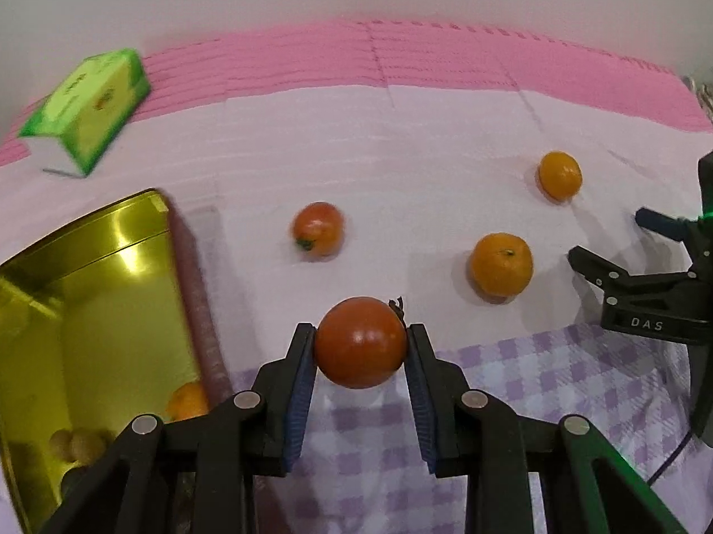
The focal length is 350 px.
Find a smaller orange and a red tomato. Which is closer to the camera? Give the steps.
Smaller orange: at (559, 171), depth ≈ 23.3 cm
Red tomato: at (362, 339), depth ≈ 10.9 cm
Depths: 10.9 < 23.3
Closer: red tomato
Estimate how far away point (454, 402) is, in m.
0.07
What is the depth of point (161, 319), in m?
0.19
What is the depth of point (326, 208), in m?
0.21
